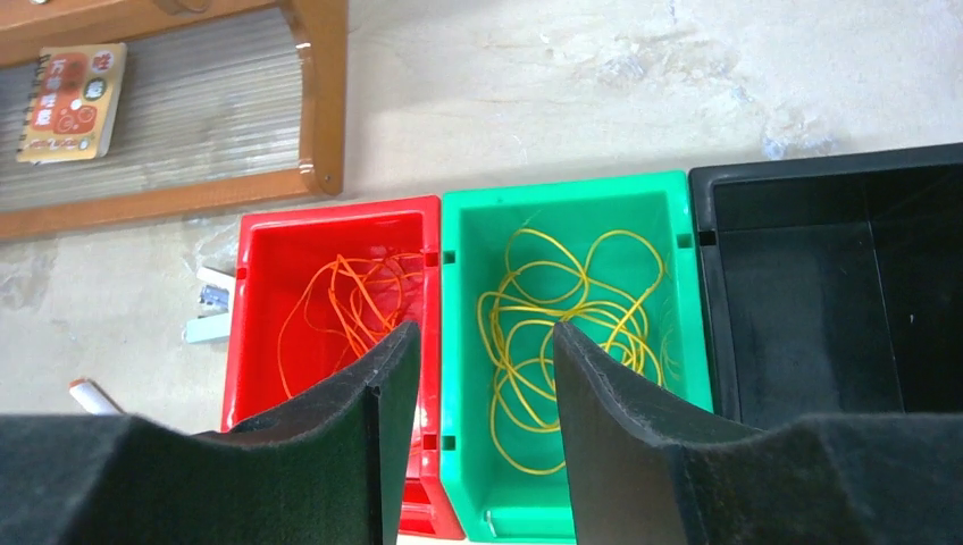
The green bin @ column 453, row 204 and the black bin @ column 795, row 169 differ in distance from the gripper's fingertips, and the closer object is the green bin.
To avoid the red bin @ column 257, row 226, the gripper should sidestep right.
